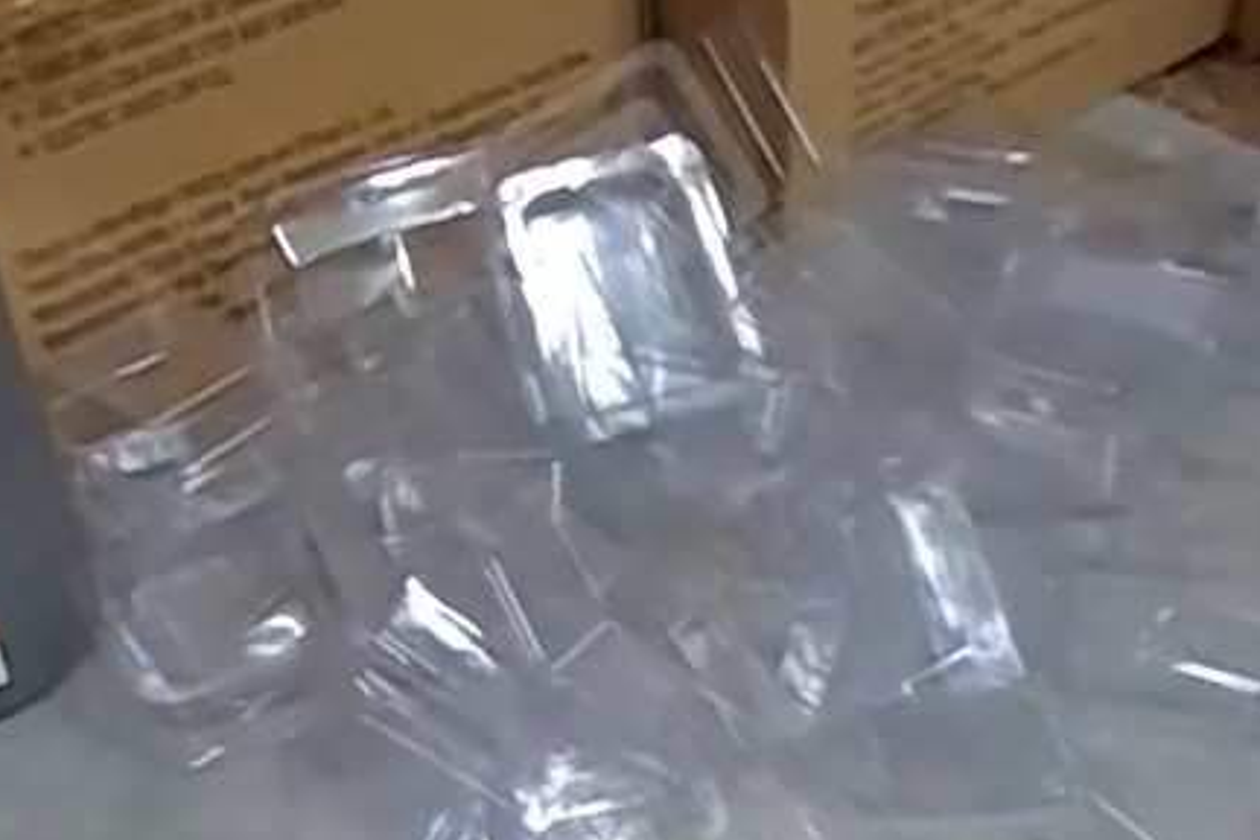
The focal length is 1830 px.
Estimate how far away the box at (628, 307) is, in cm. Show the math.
Edges: (582, 152), (652, 434)
Physical span ≈ 9.7 cm
Span in pixels = √((652 - 582)² + (434 - 152)²) = 291 px
Distance = focal length × physical span / span in pixels = 1830 × 9.7 / 291 = 61.0 cm
